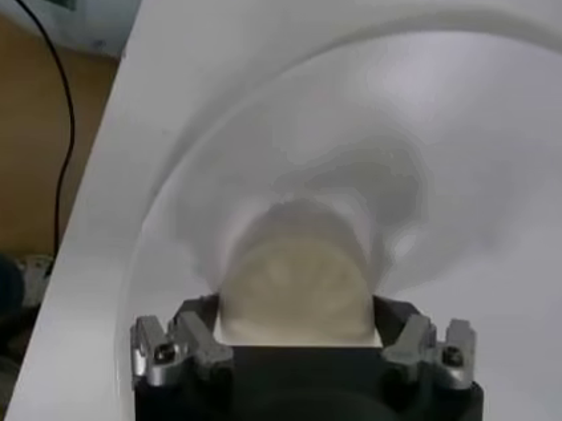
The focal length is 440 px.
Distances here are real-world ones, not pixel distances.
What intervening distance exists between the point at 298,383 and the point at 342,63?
147 millimetres

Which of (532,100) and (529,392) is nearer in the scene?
(532,100)

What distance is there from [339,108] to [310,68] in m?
0.025

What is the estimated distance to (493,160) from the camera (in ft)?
0.743

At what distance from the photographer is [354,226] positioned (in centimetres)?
23.6

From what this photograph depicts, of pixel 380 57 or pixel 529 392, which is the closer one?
pixel 380 57

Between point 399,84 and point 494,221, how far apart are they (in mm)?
90

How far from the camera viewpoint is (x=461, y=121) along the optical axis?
0.222 m

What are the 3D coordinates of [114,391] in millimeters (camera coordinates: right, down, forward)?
(-97, 106, 254)

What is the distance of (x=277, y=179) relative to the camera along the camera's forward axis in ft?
0.750

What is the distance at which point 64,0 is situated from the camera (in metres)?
0.724

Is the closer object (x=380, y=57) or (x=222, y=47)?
(x=380, y=57)

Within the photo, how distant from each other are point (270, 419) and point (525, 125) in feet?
0.615

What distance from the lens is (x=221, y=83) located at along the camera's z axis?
0.778 ft

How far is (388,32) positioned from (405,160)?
0.229ft

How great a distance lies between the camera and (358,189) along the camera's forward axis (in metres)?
0.233

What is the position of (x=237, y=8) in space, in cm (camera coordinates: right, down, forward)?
(-2.4, -11.0, 23.3)

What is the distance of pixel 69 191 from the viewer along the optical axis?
0.994 m

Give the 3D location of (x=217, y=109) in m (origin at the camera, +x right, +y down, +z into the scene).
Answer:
(-0.035, -0.056, 0.238)

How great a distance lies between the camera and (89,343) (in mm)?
251

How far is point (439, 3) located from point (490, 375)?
0.675 feet
